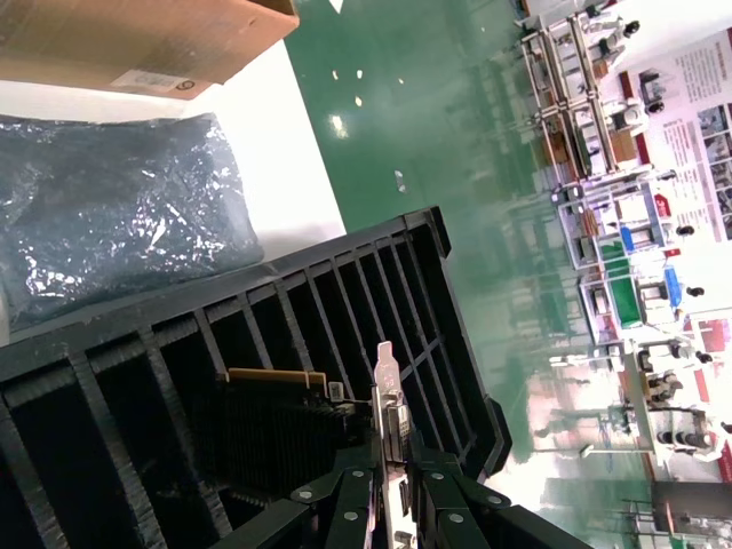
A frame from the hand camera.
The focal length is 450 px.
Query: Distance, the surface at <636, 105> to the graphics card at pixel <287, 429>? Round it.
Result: 684 cm
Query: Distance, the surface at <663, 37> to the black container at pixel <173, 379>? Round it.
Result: 709 cm
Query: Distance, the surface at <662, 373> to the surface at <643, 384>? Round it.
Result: 35 cm
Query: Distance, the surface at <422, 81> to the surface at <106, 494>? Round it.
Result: 320 cm
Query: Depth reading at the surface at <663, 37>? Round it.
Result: 547 cm
